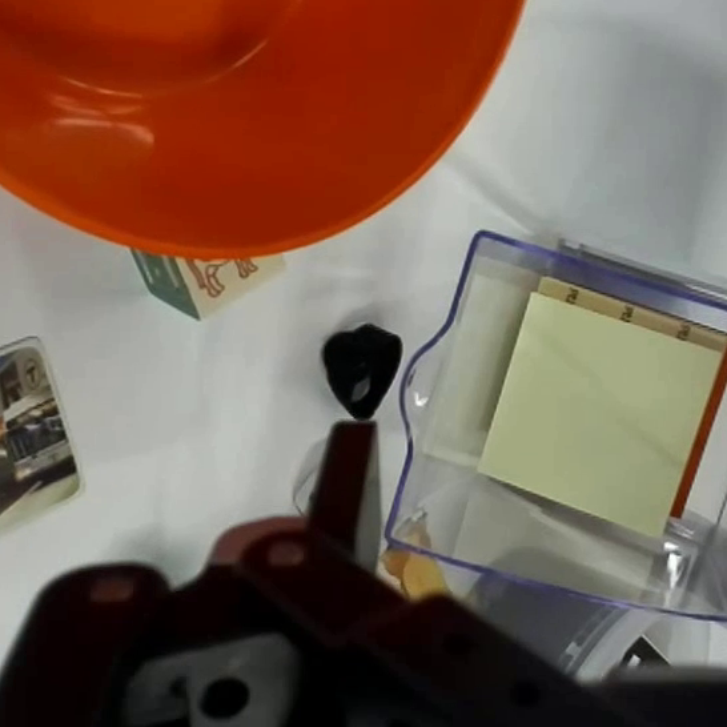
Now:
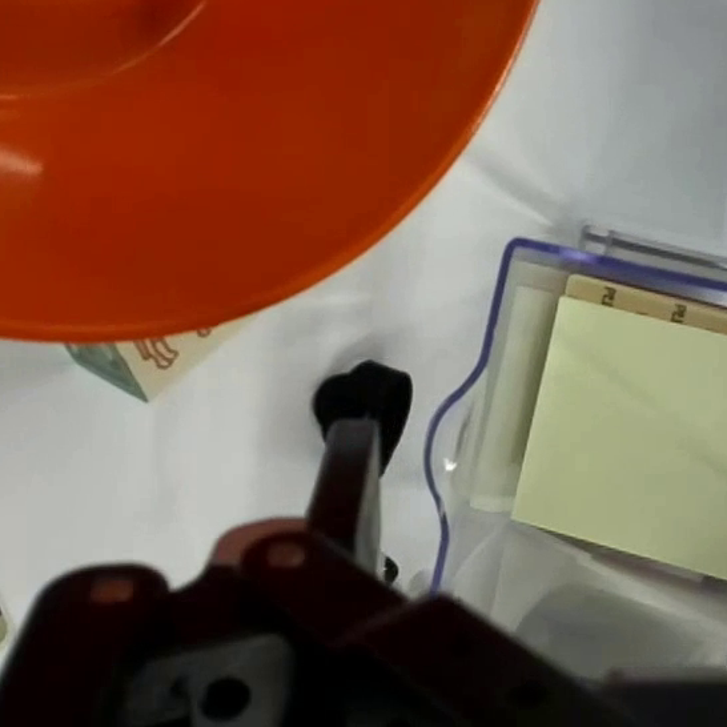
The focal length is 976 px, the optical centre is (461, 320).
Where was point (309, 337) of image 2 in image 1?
[324, 299]
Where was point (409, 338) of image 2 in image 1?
[404, 309]
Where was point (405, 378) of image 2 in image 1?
[396, 340]
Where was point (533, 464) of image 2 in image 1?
[498, 429]
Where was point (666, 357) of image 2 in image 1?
[612, 347]
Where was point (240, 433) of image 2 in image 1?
[265, 365]
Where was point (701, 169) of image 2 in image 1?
[673, 204]
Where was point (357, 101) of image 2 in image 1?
[370, 118]
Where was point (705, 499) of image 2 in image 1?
[635, 466]
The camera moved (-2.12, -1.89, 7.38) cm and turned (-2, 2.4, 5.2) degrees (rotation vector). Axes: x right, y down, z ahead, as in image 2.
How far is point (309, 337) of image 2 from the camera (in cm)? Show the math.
Same point in image 1: (324, 299)
Lens distortion: small
Without the rotation = (324, 299) rotated by (2, -2.4, -5.2) degrees = (279, 279)
Parallax in y = 279 − 337 = -58 px
Pixels from centre = 279 − 320 = -41 px
Depth = (focal length × move down − pixels from centre × move ahead) / parallax = (976 × (-1.89) − (-41) × 7.38) / (-58) = (-1844.64 − (-302.58)) / (-58) = -1542.06 / (-58) = 26.6 cm
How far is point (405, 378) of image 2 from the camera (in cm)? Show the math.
Same point in image 1: (396, 340)
Lens distortion: small
Without the rotation = (396, 340) rotated by (2, -2.4, -5.2) degrees = (355, 314)
Parallax in y = 314 − 378 = -64 px
Pixels from centre = 314 − 320 = -6 px
Depth = (focal length × move down − pixels from centre × move ahead) / parallax = (976 × (-1.89) − (-6) × 7.38) / (-64) = (-1844.64 − (-44.28)) / (-64) = -1800.36 / (-64) = 28.1 cm
